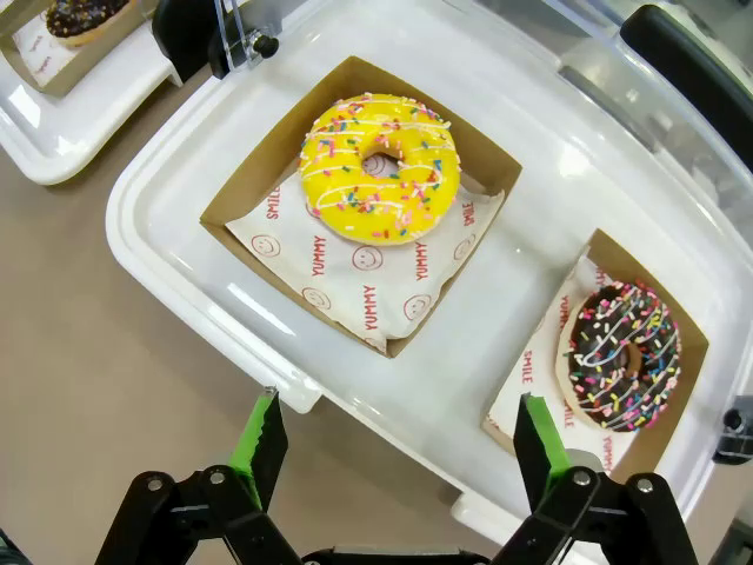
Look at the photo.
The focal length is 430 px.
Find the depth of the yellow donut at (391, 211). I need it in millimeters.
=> 222 mm.
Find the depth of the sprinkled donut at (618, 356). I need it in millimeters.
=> 220 mm.
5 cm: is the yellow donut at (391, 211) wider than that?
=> Yes
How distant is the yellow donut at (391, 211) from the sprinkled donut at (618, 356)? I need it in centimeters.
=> Around 15.5 cm.
